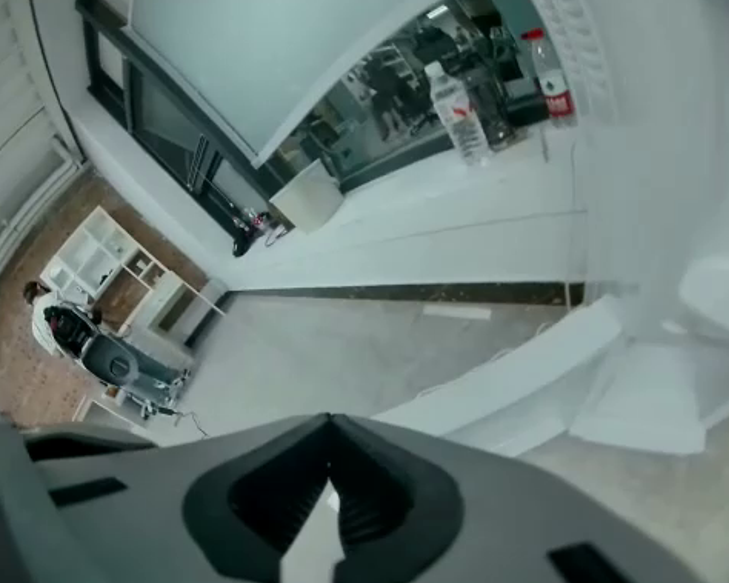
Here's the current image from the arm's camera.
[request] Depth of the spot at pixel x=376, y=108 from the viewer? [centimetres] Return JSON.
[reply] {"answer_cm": 74.8}
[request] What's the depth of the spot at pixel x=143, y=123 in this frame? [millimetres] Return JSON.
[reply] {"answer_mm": 1104}
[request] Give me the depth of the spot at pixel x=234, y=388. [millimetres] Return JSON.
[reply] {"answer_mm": 1149}
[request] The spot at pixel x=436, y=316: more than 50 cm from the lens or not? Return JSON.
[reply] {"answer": true}
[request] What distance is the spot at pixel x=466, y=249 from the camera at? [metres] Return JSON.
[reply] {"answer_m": 0.578}
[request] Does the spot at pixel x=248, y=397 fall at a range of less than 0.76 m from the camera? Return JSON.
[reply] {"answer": false}
